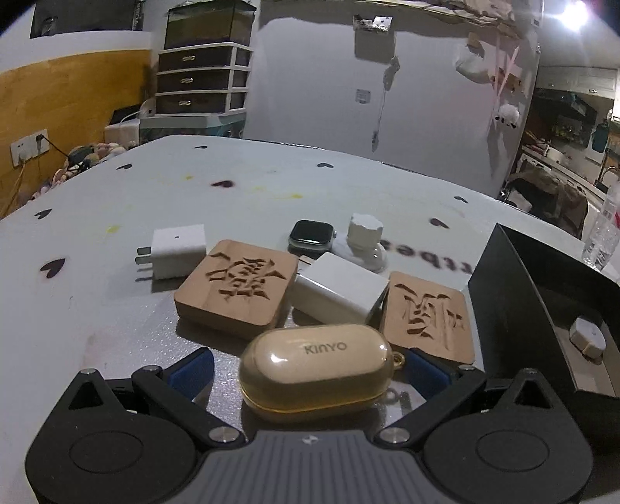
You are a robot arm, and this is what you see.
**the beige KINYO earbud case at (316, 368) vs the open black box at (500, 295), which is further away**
open black box

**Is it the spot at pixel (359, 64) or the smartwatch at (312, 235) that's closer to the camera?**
smartwatch at (312, 235)

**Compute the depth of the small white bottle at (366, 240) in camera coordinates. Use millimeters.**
235

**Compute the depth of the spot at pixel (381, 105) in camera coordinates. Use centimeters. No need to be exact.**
93

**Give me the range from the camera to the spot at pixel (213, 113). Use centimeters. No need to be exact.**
86

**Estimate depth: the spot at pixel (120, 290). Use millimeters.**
183

